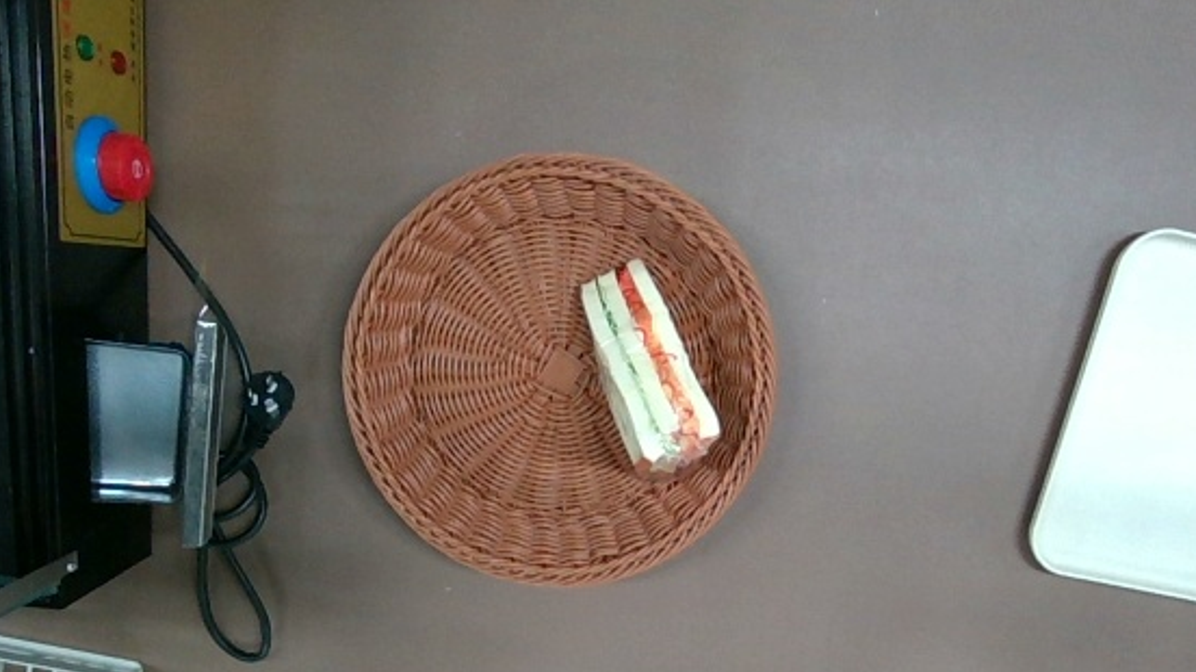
how wide would u say the basket is
(Unit: cm) Round it.
around 29 cm
Estimate the camera's range to the tray. (Unit: cm) Round it.
around 63 cm
Not the pixel distance, the real one: how far is the sandwich at (648, 367) from the basket at (460, 395)? (Unit: cm) Round it.
around 15 cm
please estimate depth for the basket
(Unit: cm) Round it.
around 60 cm
